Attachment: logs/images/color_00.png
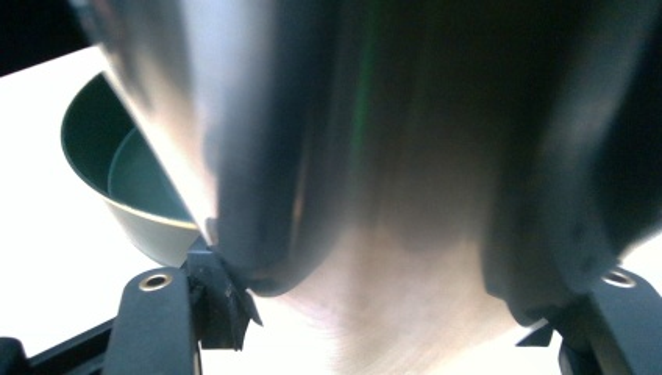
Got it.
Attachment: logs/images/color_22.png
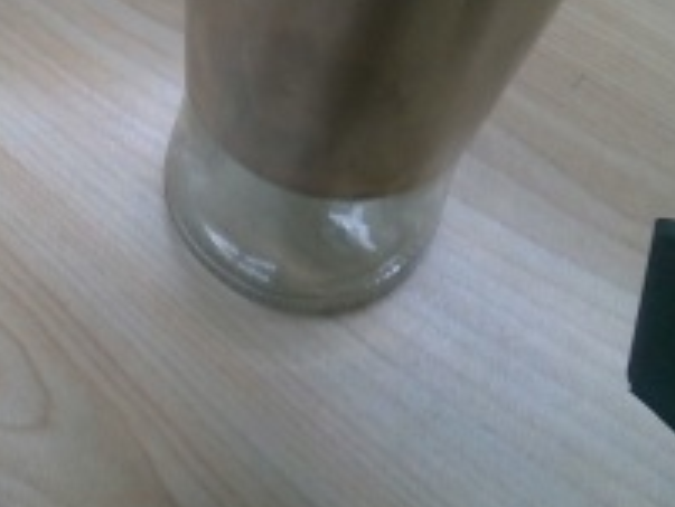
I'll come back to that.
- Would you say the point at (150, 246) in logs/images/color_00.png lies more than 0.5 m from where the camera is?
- No.
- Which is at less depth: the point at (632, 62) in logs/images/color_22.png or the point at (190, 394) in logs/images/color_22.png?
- The point at (190, 394) in logs/images/color_22.png is nearer the lens.
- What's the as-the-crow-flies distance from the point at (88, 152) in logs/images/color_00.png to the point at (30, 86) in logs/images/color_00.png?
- Around 0.277 m, point to point.
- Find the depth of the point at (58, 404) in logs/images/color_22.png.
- 0.144 m.
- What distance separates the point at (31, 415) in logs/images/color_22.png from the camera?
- Its depth is about 0.143 m.
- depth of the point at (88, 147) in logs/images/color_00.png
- It's 0.262 m away.
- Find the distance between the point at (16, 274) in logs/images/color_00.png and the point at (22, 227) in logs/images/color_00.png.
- Around 0.049 m.
